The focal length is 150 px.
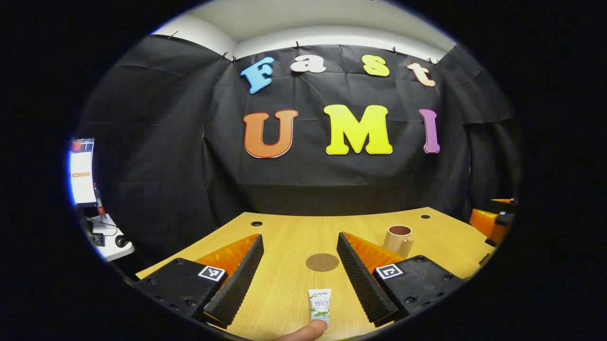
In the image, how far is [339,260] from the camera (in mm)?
343

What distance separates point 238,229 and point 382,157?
0.757 meters

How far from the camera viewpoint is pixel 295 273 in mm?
296

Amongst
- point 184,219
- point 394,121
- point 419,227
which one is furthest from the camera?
point 394,121

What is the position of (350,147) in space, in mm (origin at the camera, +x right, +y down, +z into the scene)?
(234, -147, 694)

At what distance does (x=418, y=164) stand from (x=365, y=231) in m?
0.508

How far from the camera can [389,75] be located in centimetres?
65.1

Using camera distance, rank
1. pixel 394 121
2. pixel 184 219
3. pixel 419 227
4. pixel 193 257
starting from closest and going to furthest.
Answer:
1. pixel 193 257
2. pixel 419 227
3. pixel 184 219
4. pixel 394 121

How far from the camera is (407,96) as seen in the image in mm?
621

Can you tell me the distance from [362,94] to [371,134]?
0.277 meters

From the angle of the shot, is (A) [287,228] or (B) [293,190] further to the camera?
(B) [293,190]

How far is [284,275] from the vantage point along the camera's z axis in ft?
0.941

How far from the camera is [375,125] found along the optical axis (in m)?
0.677

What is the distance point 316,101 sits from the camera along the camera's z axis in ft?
2.325

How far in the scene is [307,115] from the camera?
2.360ft

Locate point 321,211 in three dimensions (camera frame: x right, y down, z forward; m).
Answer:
(0.098, 0.209, 0.715)

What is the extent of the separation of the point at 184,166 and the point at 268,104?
22.48 inches

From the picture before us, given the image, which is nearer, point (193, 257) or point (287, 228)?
point (193, 257)

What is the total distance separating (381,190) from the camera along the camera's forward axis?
68.8 centimetres

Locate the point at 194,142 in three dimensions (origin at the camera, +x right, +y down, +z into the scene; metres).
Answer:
(-0.545, -0.183, 0.618)

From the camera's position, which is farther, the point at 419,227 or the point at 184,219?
the point at 184,219

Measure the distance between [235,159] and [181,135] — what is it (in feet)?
1.084

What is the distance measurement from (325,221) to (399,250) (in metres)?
0.380
